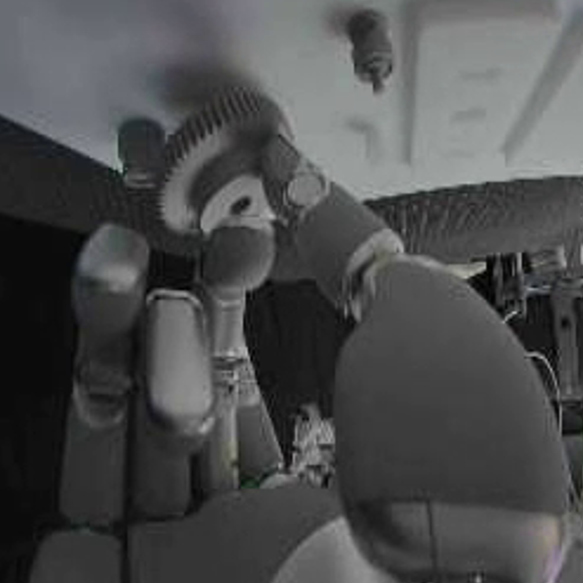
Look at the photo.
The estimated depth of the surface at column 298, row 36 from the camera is 0.095 meters.
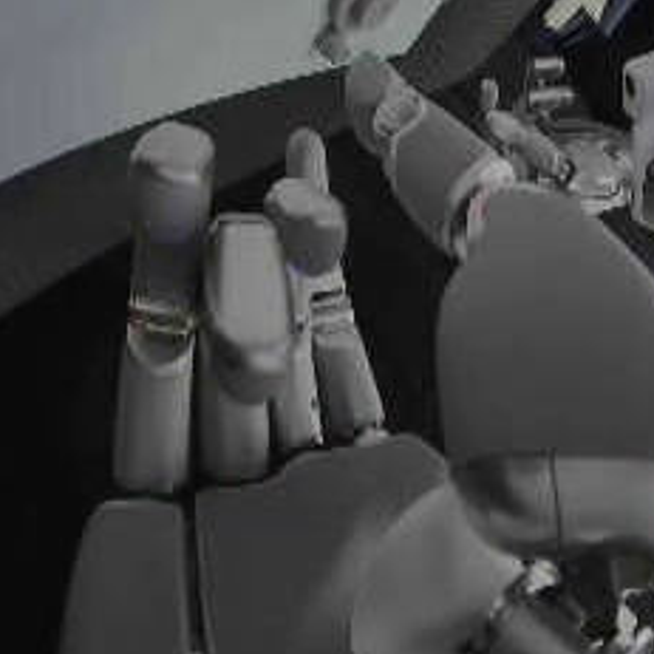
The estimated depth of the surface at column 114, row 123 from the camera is 0.176 meters.
